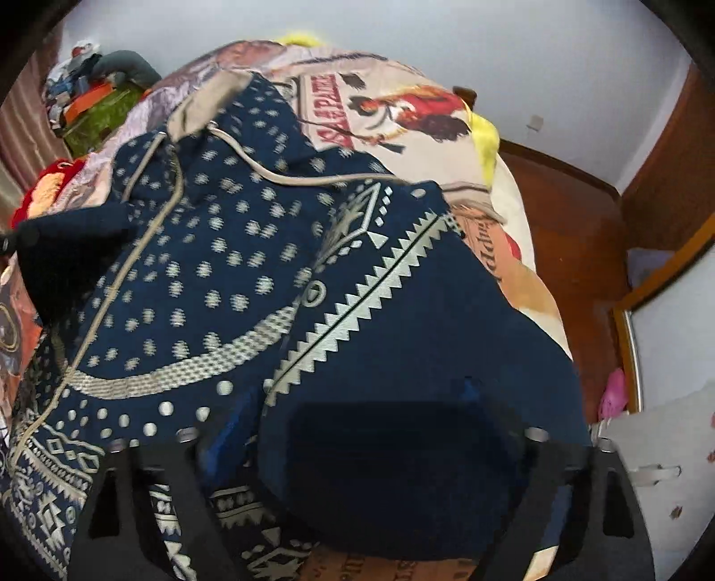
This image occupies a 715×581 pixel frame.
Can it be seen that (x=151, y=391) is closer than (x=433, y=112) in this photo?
Yes

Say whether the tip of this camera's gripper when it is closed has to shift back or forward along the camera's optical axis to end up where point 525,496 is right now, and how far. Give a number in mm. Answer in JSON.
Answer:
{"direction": "back", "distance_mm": 85}

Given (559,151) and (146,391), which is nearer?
(146,391)

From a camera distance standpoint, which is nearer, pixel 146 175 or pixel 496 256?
pixel 496 256

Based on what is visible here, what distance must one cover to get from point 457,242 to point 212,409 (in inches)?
5.92

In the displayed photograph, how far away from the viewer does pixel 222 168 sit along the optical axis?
19.4 centimetres

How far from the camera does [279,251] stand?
16.5cm

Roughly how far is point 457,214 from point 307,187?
110 millimetres

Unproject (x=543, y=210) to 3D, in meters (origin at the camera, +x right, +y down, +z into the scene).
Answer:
(0.880, -0.438, 1.053)

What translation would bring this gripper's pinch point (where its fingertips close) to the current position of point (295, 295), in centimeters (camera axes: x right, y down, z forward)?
(-3.7, -4.0, 1.9)

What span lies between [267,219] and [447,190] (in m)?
0.150

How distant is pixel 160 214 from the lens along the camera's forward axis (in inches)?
8.20

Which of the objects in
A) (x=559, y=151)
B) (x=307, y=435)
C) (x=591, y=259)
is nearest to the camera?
(x=307, y=435)

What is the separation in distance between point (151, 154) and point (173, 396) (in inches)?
10.59

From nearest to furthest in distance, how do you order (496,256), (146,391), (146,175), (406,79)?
(146,391), (496,256), (146,175), (406,79)

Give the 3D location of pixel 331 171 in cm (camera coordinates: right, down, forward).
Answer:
(-2.0, -9.4, 18.1)

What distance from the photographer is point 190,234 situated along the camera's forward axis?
0.181 m

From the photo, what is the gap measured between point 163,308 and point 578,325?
114.1 cm

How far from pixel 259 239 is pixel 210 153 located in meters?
0.113

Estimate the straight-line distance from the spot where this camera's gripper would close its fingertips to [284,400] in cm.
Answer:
4.5

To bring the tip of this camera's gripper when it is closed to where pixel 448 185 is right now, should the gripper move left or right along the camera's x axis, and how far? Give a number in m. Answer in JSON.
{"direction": "right", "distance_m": 0.078}

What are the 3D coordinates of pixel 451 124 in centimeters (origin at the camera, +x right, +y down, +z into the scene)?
(11.1, -21.7, 27.3)

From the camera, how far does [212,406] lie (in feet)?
0.398

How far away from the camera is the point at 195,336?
0.464ft

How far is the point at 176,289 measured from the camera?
0.513 feet

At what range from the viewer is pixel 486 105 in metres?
1.052

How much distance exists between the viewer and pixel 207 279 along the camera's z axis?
16.0 cm
